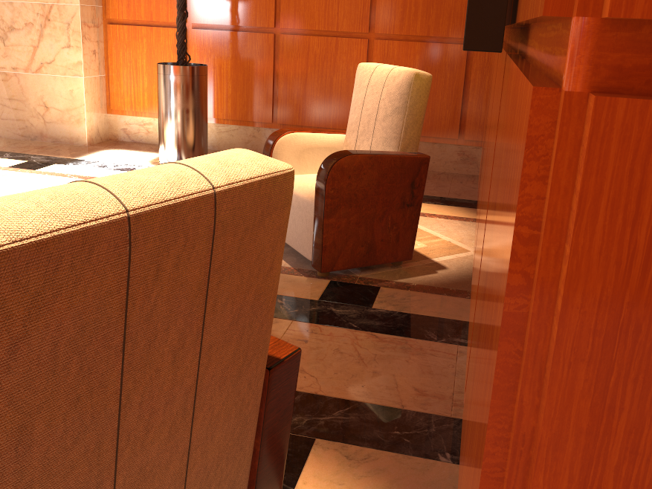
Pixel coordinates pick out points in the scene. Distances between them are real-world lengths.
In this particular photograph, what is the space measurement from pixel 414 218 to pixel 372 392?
4.04 feet

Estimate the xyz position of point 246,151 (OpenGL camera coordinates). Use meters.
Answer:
(-0.12, 0.14, -1.02)

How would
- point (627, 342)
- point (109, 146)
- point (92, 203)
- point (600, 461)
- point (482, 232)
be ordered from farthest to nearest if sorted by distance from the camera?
point (109, 146) > point (482, 232) > point (92, 203) > point (600, 461) > point (627, 342)

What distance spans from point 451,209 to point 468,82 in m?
1.40

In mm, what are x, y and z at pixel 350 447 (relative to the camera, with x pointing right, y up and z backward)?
(70, -577, -1907)

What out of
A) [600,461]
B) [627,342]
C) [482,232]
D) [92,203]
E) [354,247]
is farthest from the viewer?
[354,247]

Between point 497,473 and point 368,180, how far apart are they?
249 centimetres

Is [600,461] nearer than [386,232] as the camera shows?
Yes

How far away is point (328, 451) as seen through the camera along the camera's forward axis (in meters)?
1.88

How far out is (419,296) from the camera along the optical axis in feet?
9.74

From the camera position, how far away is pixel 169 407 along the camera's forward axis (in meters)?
0.94

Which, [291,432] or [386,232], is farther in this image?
[386,232]

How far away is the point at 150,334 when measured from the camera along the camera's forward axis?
0.85 metres

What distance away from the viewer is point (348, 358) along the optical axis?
7.86 feet

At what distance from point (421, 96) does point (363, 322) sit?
115 centimetres

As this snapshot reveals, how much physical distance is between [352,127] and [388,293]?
1000 millimetres

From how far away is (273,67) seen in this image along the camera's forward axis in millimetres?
5560

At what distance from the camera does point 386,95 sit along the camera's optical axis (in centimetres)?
322

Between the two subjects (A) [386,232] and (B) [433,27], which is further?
(B) [433,27]

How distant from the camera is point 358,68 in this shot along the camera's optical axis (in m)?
3.49

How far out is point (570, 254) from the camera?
0.46m

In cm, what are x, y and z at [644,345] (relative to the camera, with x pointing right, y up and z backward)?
(23, -7, -47)

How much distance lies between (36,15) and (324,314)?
4356 millimetres
